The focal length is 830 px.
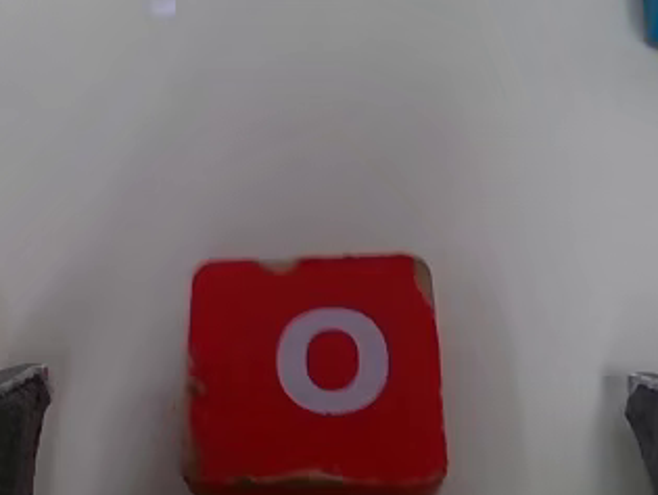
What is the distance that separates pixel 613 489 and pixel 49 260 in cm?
8.2

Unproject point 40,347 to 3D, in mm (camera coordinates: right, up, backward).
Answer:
(-40, -14, -109)

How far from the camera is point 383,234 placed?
121 mm

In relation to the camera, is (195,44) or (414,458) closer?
(414,458)

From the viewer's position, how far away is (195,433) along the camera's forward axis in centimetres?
9.4

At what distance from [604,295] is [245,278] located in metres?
0.049

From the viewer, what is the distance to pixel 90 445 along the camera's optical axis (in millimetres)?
102

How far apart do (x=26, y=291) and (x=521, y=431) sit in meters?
0.070

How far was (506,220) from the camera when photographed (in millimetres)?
123

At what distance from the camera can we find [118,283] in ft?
0.379

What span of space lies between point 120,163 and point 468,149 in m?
0.053

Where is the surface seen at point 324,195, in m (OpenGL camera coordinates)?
(-0.001, 0.007, -0.124)

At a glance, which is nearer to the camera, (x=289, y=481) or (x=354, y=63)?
(x=289, y=481)

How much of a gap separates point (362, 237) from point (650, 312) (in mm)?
40

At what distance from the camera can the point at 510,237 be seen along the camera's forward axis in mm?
122

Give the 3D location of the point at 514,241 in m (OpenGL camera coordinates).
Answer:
(0.026, 0.001, -0.122)

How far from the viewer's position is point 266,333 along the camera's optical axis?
10.0cm

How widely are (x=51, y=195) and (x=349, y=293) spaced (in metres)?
0.051

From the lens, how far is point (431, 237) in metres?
0.121

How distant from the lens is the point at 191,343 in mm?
99
